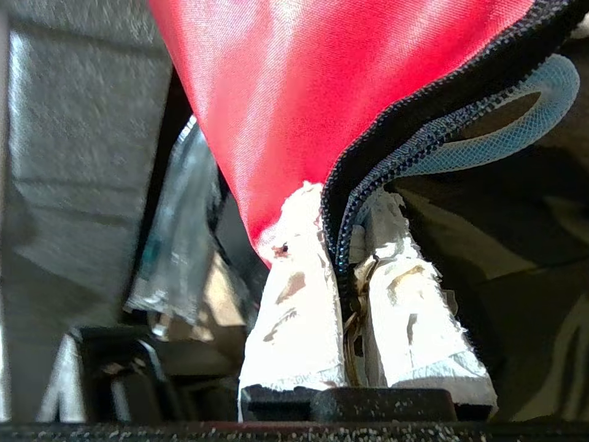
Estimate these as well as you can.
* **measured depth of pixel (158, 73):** 0.656 m
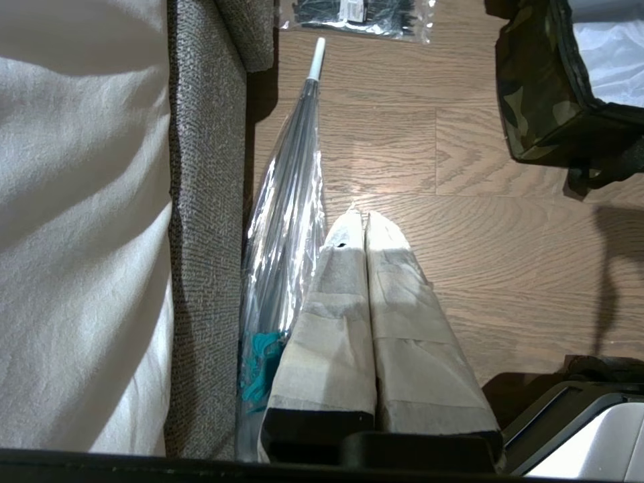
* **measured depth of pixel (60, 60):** 0.185 m
